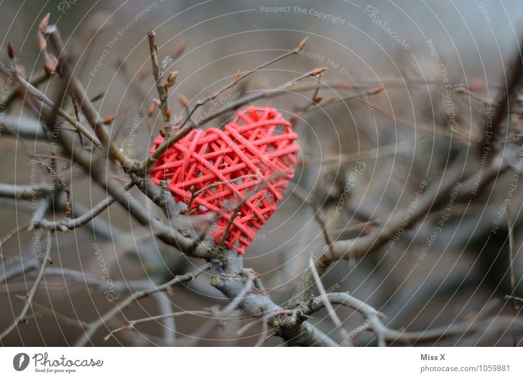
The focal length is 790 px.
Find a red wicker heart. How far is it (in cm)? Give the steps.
Position in the image: (232, 172)
Endpoints: (178, 202), (296, 135)
Size in the image = sqrt((296 - 178)^2 + (202 - 135)^2) = 136 px
True size: about 7.7 cm
Depth = focal length * true size / size in the image = 790 * 7.7 / 136 = 44.7 cm
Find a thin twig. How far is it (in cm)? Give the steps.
Position in the image: (138, 297)
Endpoints: (75, 344), (208, 263)
Size in the image = sqrt((208 - 75)^2 + (344 - 263)^2) = 156 px
True size: about 9.8 cm
Depth = focal length * true size / size in the image = 790 * 9.8 / 156 = 49.6 cm
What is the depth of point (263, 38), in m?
0.526
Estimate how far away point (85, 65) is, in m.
0.512
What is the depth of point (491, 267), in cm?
55.3
